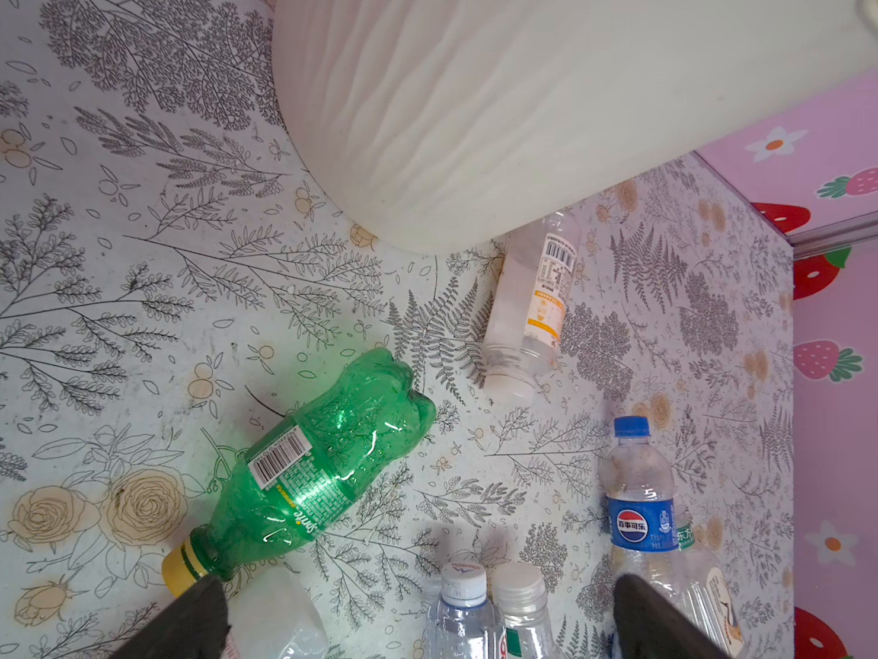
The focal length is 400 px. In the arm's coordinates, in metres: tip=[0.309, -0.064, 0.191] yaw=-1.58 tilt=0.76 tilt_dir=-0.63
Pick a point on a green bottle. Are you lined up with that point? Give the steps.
Green bottle: at (307, 470)
Where the gripper would land if lowered straight down: (298, 506)
Error right in the picture ~ 0.003 m
Error up in the picture ~ 0.016 m
Picture right, in the arm's axes = (cos(yaw), sin(yaw)) = (cos(-1.58), sin(-1.58)) = (-0.009, -1.000)
Picture up, in the arm's axes = (-sin(yaw), cos(yaw)) = (1.000, -0.009)
Move = error right * picture right + error up * picture up = 0.003 * (-0.009, -1.000) + 0.016 * (1.000, -0.009) = (0.016, -0.003) m
Target = tip + move = (0.309, -0.064) + (0.016, -0.003) = (0.325, -0.067) m
Length of the move = sqrt(0.016**2 + (-0.003)**2) = 0.016 m
Lined up (within 0.02 m)? 0.016 < 0.02, so yes
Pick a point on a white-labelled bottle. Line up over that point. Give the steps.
White-labelled bottle: at (536, 280)
Where the gripper would land if lowered straight down: (298, 506)
Error right in the picture ~ 0.177 m
Error up in the picture ~ 0.142 m
Picture right, in the arm's axes = (cos(yaw), sin(yaw)) = (cos(-1.58), sin(-1.58)) = (-0.009, -1.000)
Picture up, in the arm's axes = (-sin(yaw), cos(yaw)) = (1.000, -0.009)
Move = error right * picture right + error up * picture up = 0.177 * (-0.009, -1.000) + 0.142 * (1.000, -0.009) = (0.140, -0.178) m
Target = tip + move = (0.309, -0.064) + (0.140, -0.178) = (0.449, -0.242) m
Length of the move = sqrt(0.140**2 + (-0.178)**2) = 0.226 m
Lined up before the move (within 0.02 m)? 0.226 >= 0.02, so no
